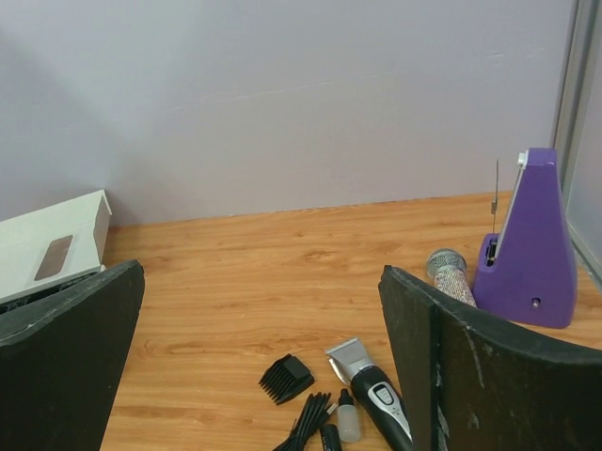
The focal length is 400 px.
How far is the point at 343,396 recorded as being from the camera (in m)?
0.431

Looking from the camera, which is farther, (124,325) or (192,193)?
(192,193)

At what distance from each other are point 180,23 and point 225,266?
403 mm

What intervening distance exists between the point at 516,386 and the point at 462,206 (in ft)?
2.271

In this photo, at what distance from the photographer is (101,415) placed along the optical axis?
11.2 cm

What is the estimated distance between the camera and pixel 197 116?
716mm

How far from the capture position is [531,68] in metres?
0.617

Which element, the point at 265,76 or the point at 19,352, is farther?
the point at 265,76

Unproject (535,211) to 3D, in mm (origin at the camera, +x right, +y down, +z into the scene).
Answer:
(240, -14, 427)

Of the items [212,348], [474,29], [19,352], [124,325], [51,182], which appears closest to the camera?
[19,352]

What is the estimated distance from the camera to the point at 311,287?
60.4cm

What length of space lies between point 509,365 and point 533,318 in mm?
481

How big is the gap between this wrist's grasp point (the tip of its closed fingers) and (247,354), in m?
0.403

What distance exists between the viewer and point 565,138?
648mm

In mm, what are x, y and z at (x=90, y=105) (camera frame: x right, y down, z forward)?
(-394, -225, 728)

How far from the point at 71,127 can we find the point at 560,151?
0.867m

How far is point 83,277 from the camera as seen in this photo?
2.104ft

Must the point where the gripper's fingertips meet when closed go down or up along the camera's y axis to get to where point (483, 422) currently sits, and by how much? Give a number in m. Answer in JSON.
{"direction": "down", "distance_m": 0.020}

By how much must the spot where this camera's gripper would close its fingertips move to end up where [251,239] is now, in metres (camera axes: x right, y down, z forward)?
(-0.077, 0.008, 0.594)

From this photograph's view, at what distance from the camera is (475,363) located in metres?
0.080

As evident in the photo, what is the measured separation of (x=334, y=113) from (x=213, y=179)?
0.270 metres

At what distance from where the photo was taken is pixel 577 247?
2.079ft

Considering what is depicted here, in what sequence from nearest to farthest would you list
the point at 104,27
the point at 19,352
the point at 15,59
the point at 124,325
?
the point at 19,352, the point at 124,325, the point at 104,27, the point at 15,59

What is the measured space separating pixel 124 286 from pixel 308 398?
0.352 m

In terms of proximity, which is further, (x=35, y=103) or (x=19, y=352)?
(x=35, y=103)

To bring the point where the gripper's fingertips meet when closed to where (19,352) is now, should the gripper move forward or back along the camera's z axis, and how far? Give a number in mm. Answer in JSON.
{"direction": "back", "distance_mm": 74}

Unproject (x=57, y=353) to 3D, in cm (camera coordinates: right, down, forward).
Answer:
(-5.6, 2.9, 8.9)
